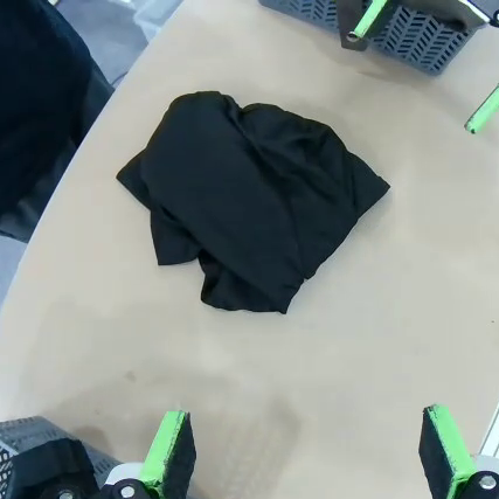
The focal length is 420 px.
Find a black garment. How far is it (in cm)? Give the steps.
Location: (254, 189)
Opposite edges: (183, 262), (302, 118)
Span in pixels = sqrt((302 - 183)^2 + (262 - 118)^2) = 187 px
Real span: about 20.0 cm
Depth = focal length * real span / span in pixels = 420 * 20.0 / 187 = 44.9 cm
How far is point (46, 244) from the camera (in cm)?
43.9
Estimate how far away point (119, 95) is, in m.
0.468
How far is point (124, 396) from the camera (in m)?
0.428
